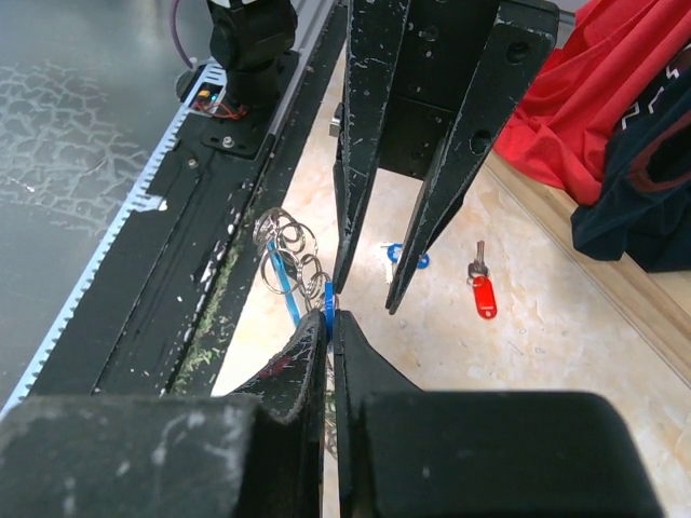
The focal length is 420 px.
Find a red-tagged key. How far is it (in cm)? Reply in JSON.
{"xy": [483, 294], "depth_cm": 46.2}
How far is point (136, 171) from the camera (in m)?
0.491
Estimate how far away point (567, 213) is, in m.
0.465
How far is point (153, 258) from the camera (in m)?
0.445
